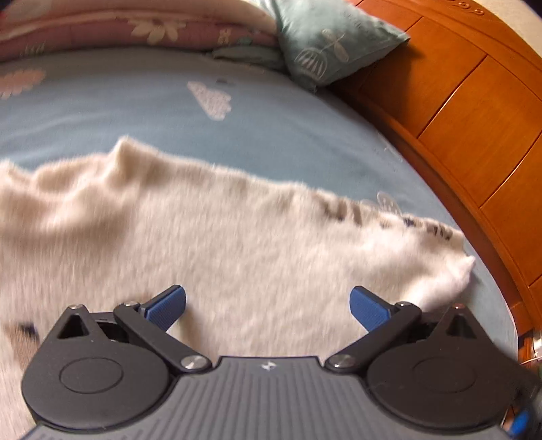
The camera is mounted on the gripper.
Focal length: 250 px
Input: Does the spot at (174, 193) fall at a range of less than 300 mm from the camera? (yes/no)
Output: yes
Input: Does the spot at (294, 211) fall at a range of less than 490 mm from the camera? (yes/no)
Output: yes
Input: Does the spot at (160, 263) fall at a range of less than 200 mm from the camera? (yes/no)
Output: yes
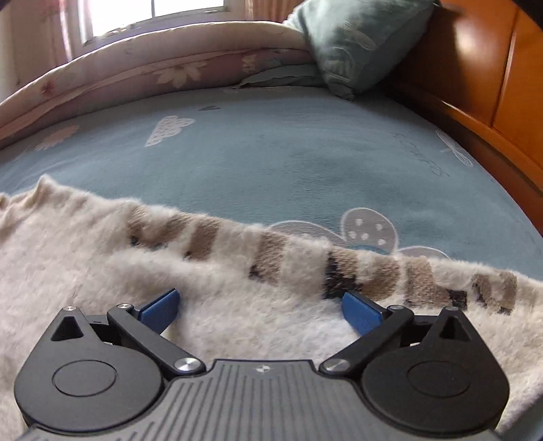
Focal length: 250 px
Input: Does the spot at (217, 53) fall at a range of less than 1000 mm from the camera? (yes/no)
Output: yes
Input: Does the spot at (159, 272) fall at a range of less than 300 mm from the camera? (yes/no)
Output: yes
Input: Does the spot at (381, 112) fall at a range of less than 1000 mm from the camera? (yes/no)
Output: yes
